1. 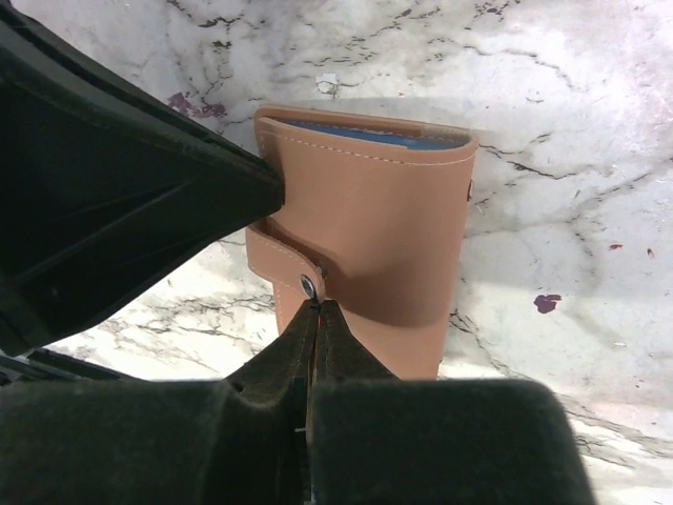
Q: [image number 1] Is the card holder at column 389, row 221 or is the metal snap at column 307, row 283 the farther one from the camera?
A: metal snap
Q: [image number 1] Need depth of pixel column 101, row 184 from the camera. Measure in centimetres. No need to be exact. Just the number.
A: 10
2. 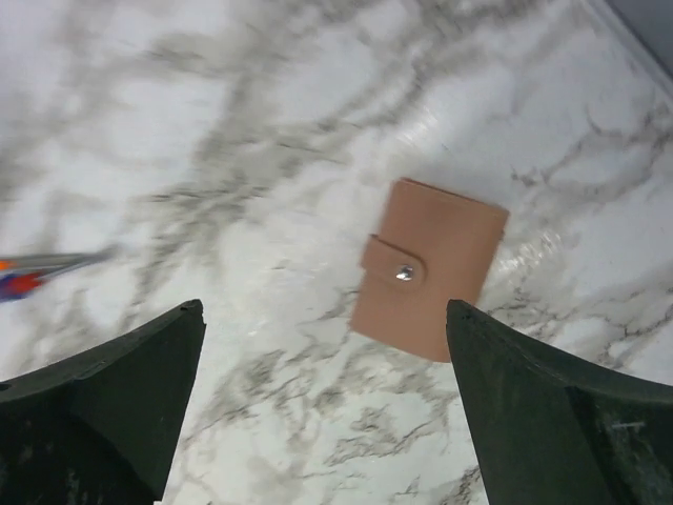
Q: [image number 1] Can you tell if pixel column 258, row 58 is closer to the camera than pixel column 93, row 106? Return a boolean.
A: False
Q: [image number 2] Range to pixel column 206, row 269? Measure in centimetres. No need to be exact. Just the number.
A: 32
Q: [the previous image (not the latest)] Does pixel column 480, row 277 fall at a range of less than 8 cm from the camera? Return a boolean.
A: False
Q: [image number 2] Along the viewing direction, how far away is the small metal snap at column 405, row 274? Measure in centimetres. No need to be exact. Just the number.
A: 27
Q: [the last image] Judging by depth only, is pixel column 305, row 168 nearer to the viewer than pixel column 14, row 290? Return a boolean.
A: True
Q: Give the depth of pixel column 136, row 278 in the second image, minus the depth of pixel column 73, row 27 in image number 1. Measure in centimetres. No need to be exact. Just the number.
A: 18
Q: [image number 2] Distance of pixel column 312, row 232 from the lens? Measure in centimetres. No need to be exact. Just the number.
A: 30
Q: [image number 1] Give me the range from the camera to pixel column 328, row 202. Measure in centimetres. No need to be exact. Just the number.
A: 13
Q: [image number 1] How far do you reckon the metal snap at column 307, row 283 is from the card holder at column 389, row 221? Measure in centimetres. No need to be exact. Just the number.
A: 4
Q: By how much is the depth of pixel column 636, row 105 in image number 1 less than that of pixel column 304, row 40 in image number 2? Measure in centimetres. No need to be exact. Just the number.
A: 17
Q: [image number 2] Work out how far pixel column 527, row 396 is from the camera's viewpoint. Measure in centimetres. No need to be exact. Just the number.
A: 8
